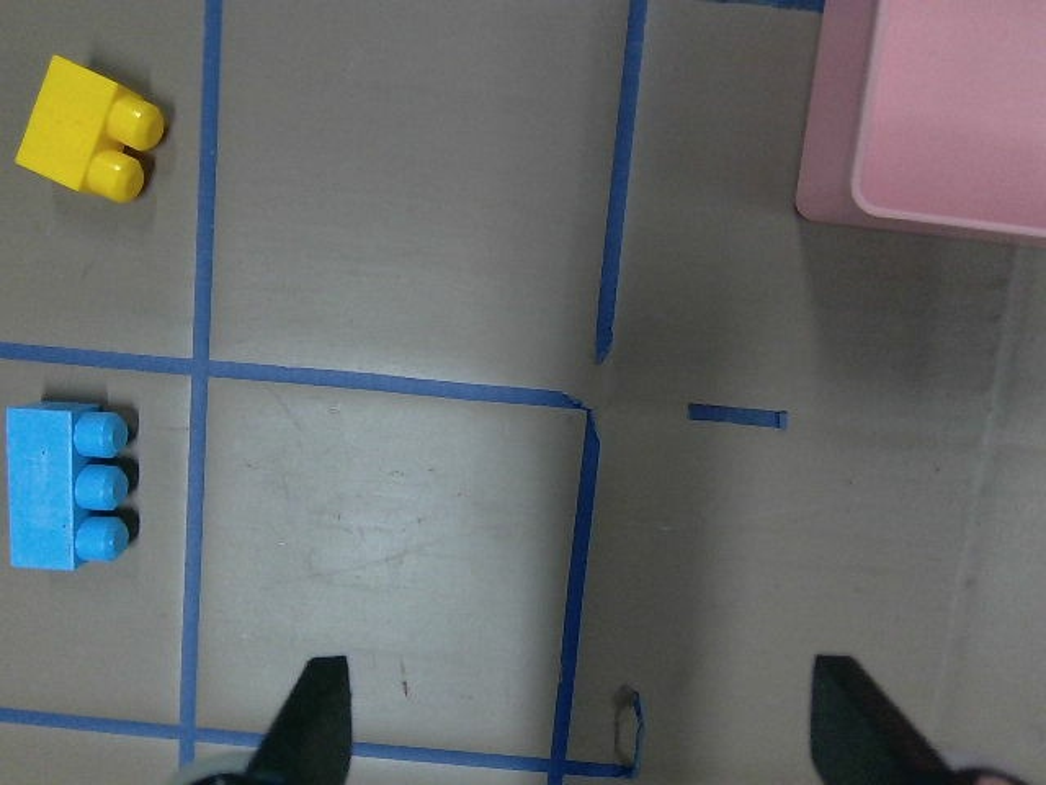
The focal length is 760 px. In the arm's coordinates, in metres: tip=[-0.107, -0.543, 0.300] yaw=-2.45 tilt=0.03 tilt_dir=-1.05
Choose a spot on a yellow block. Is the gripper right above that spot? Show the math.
Yellow block: pixel (85, 115)
Spot straight below the gripper: (549, 448)
Error right in the image ≈ -0.248 m
Error up in the image ≈ 0.195 m
Image right, in the arm's axes = (cos(yaw), sin(yaw)) = (cos(-2.45), sin(-2.45)) = (-0.770, -0.638)
Image up, in the arm's axes = (-sin(yaw), cos(yaw)) = (0.638, -0.770)
Move = error right × image right + error up × image up = -0.248 × (-0.770, -0.638) + 0.195 × (0.638, -0.770) = (0.315, 0.008) m
Goal = tip + move = (-0.107, -0.543) + (0.315, 0.008) = (0.208, -0.535) m
Distance to move = √(0.315² + 0.008²) = 0.315 m
Lined up (within 0.02 m)? 0.315 ≥ 0.02, so no
